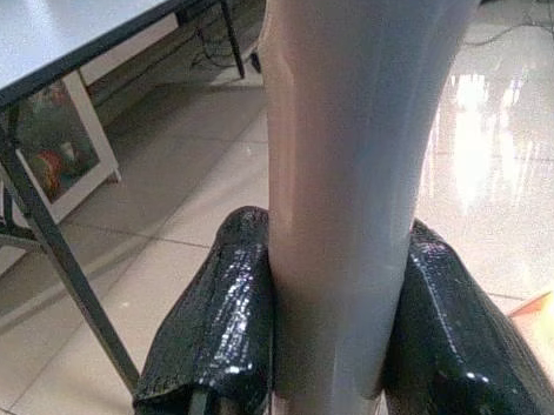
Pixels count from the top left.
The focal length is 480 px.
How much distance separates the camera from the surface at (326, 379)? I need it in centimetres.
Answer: around 7.4 cm
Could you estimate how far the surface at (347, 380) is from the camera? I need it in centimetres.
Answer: around 7.5 cm
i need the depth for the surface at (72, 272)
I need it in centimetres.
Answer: around 68.1 cm
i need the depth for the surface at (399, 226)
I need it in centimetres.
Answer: around 6.2 cm
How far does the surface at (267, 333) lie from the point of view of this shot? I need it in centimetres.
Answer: around 6.1 cm
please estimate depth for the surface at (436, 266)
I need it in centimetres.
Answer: around 7.1 cm
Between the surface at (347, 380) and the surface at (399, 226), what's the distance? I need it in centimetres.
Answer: around 2.8 cm
